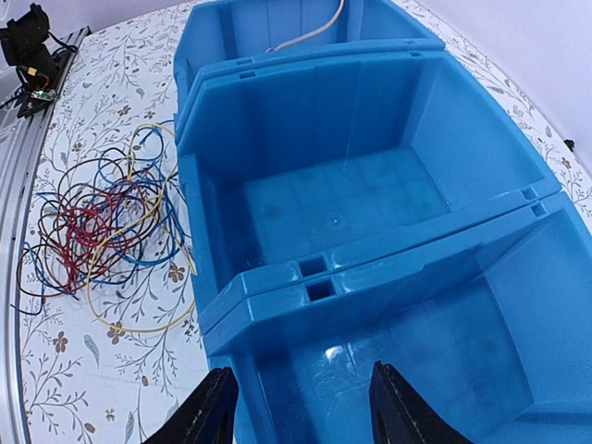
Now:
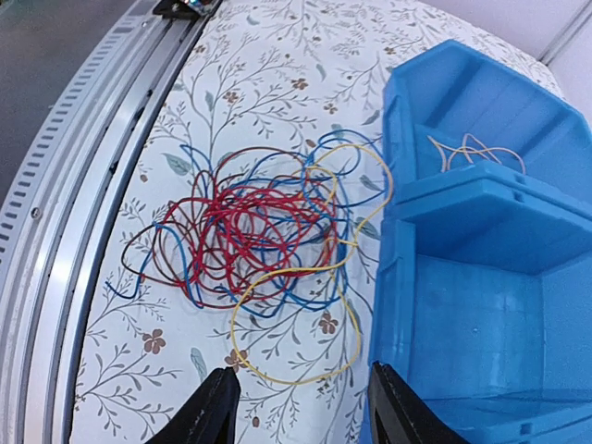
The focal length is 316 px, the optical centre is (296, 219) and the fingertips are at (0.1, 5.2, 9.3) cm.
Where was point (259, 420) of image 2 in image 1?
[147, 378]
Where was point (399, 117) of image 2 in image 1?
[178, 87]
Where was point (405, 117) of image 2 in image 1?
[183, 84]
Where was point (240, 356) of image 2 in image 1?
[117, 327]
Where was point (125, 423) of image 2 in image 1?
[60, 419]
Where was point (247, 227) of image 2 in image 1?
[97, 228]
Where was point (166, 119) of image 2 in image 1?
[38, 186]
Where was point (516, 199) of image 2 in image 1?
[246, 77]
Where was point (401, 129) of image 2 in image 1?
[179, 93]
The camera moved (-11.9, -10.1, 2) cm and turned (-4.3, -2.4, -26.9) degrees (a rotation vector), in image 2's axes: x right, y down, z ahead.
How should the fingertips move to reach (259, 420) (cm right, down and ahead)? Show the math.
Match in image 1: (147, 378)
Lens distortion: too large to triangulate
Depth by eye ≈ 19.4 cm
Right of the camera ≈ -2.7 cm
Down from the camera ≈ 14.4 cm
From the fingertips = (right, down, depth) - fingertips = (-2.7, 14.4, 19.4) - (0.1, 5.2, 9.3) = (-2.8, 9.2, 10.1) cm
If I closed now, would that point be between the fingertips? no
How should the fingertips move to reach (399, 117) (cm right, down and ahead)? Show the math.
Match in image 1: (178, 87)
Lens distortion: too large to triangulate
Depth by eye ≈ 25.2 cm
Right of the camera ≈ 8.8 cm
Down from the camera ≈ -8.7 cm
From the fingertips = (right, down, depth) - fingertips = (8.8, -8.7, 25.2) - (0.1, 5.2, 9.3) = (8.7, -13.9, 15.9) cm
If I closed now, would that point be between the fingertips? no
